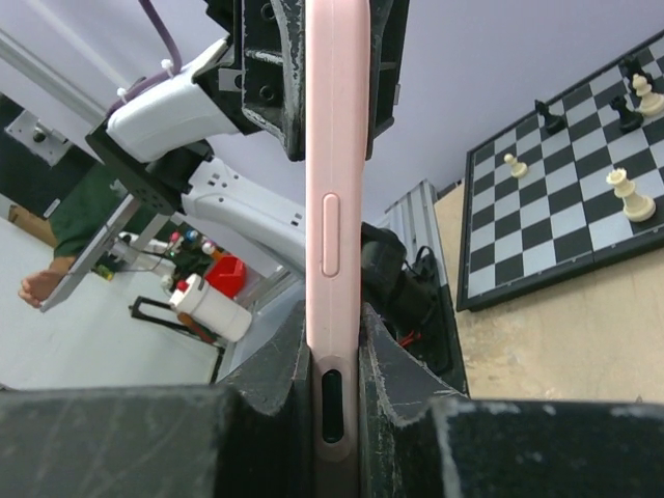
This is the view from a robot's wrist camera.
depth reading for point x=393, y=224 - 79.1 cm
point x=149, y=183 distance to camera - 48.6 cm
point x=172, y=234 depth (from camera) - 161.8 cm
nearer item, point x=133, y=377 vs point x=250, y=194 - Point x=250, y=194
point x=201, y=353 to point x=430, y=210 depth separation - 254.3 cm
